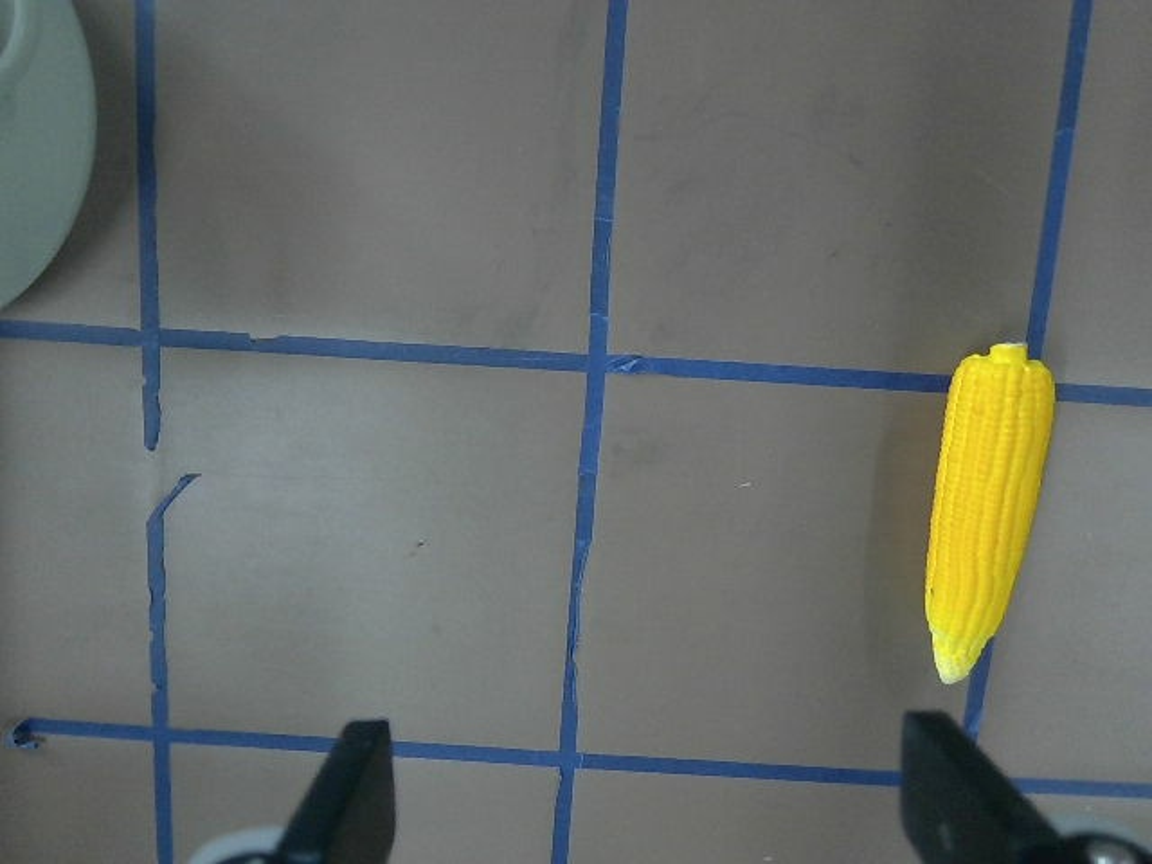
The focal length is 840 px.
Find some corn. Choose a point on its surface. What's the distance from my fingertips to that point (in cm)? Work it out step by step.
Where the fingertips would meet: at (641, 735), depth ~ 16.0 cm
Corn: at (1001, 395), depth ~ 41.4 cm
Ahead = object depth - fingertip depth = 41.4 - 16.0 = 25.4 cm
Right of the fingertips ~ 19.8 cm
Down from the fingertips ~ -7.8 cm
Distance = sqrt(ahead**2 + right**2 + down**2) = sqrt(25.4**2 + 19.8**2 + (-7.8)**2) = 33.1 cm
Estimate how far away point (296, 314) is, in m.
0.453
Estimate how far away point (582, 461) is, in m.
0.467
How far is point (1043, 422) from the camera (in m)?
0.418
